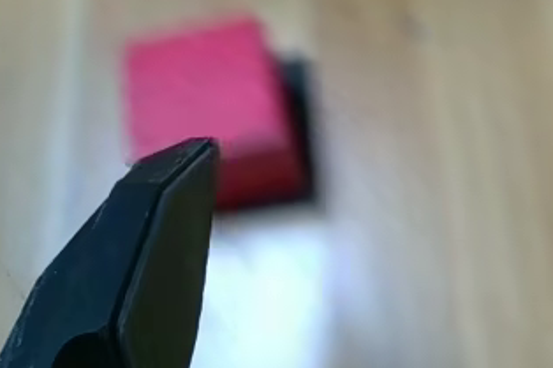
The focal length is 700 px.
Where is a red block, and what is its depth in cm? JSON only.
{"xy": [199, 81], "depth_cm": 18.6}
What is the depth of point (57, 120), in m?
0.23
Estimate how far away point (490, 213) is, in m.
0.20
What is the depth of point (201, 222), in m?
0.11
